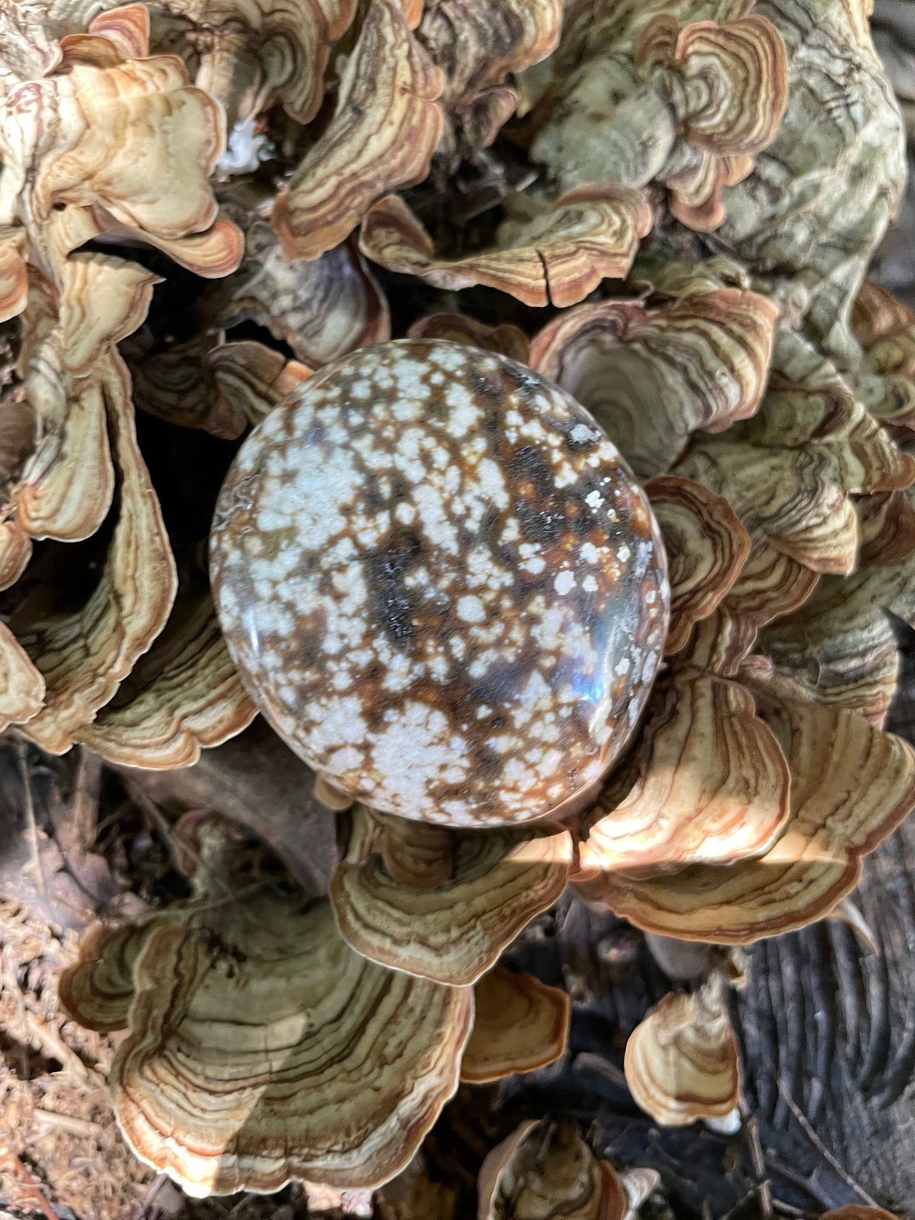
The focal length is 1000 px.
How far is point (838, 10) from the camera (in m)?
0.154
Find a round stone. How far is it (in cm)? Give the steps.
Pixel: (442, 584)
Endpoints: (328, 368), (566, 811)
Apparent size = √((566 - 328)² + (811 - 368)²) = 503 px
True size ≈ 6.1 cm
Distance = focal length · true size / apparent size = 1000 · 6.1 / 503 = 12.1 cm
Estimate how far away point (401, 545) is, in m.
0.119
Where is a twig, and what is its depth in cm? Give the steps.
Pixel: (31, 817)
Endpoints: (18, 738), (42, 897)
Apparent size = √((42 - 18)² + (897 - 738)²) = 161 px
True size ≈ 2.4 cm
Distance = focal length · true size / apparent size = 1000 · 2.4 / 161 = 14.9 cm
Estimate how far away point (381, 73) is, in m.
0.121
